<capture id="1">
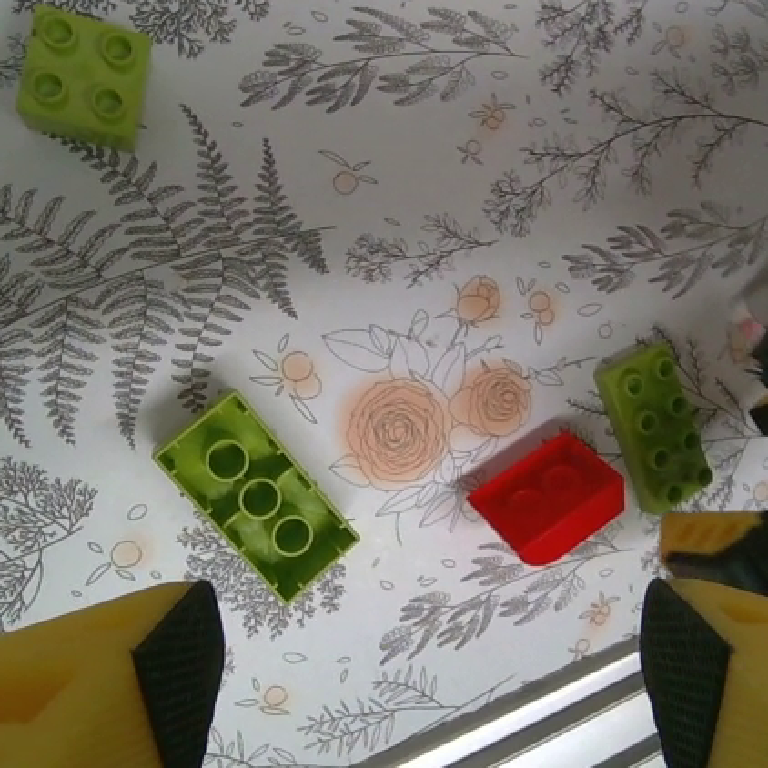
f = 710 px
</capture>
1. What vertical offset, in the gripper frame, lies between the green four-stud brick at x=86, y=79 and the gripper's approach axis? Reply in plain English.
Target offset 5.5 cm up.
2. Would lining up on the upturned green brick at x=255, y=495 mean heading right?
no
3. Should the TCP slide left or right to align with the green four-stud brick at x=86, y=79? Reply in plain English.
Pretty sure it's left.
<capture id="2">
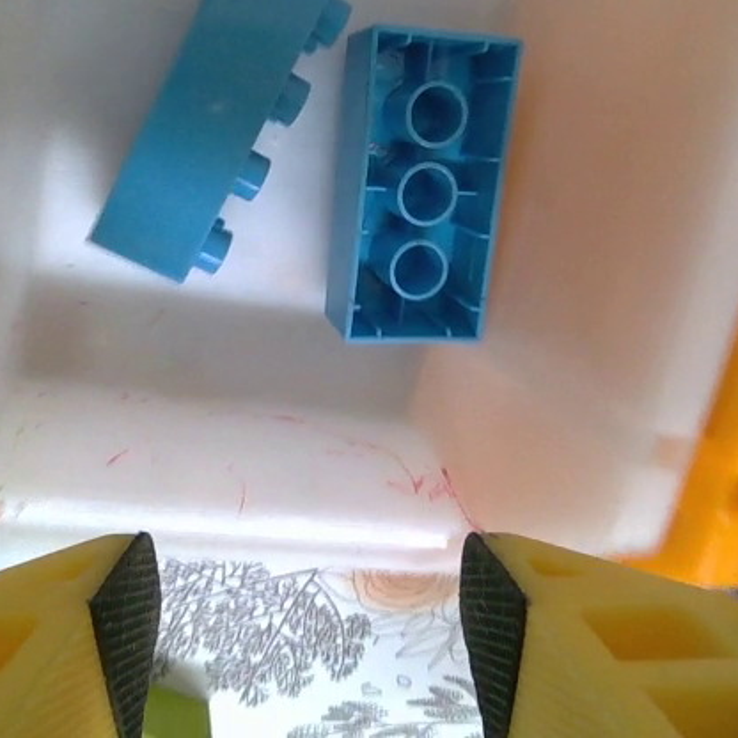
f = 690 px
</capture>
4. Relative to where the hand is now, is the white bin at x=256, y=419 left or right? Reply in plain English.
From what I can see, left.
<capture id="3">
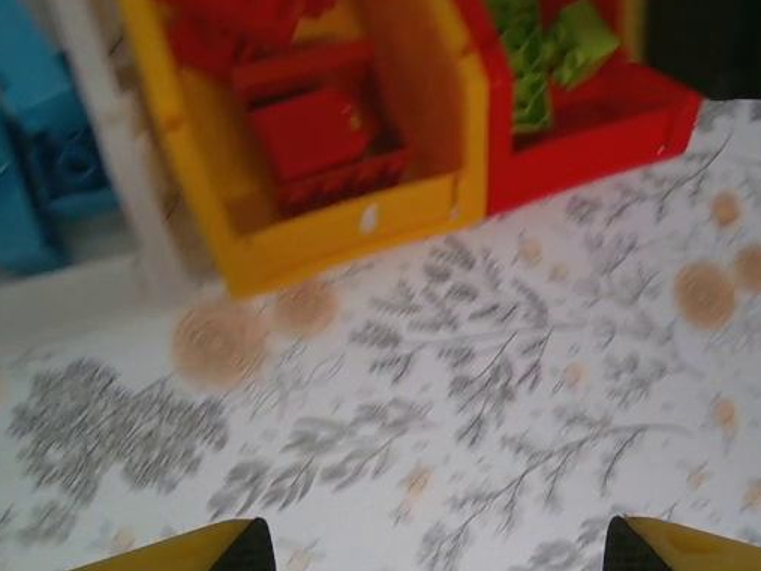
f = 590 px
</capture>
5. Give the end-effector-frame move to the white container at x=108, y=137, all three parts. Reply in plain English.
To get to the white container at x=108, y=137: 10.7 cm to the left, 4.6 cm up and 13.0 cm forward.
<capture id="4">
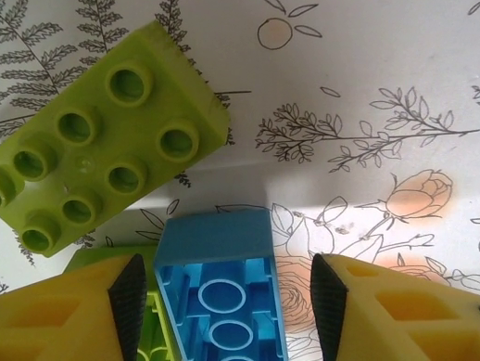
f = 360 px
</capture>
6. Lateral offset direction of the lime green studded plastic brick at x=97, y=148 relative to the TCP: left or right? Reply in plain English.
I'd say left.
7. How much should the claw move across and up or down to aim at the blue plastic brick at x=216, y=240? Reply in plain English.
The move is 0.3 cm to the left and 0.4 cm up.
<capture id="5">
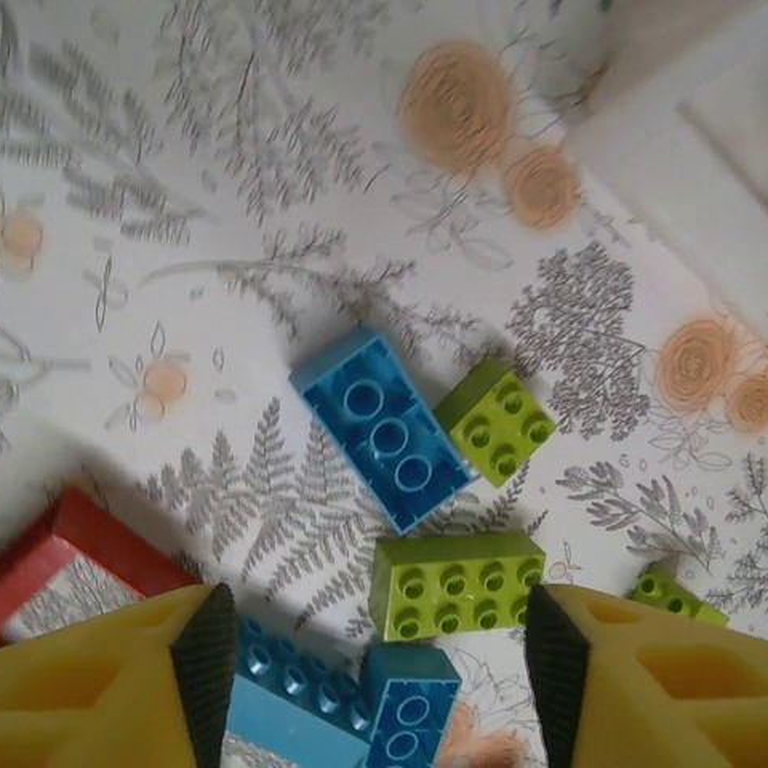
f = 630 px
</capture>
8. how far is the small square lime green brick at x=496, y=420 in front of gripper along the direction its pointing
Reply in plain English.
11.9 cm more.
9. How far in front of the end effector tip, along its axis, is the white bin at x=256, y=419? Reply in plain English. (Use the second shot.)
7.3 cm ahead.
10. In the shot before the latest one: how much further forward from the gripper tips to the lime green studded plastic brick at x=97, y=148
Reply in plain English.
Around 0.5 cm to go.
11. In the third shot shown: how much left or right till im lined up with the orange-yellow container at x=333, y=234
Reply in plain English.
4.2 cm to the left, more or less.
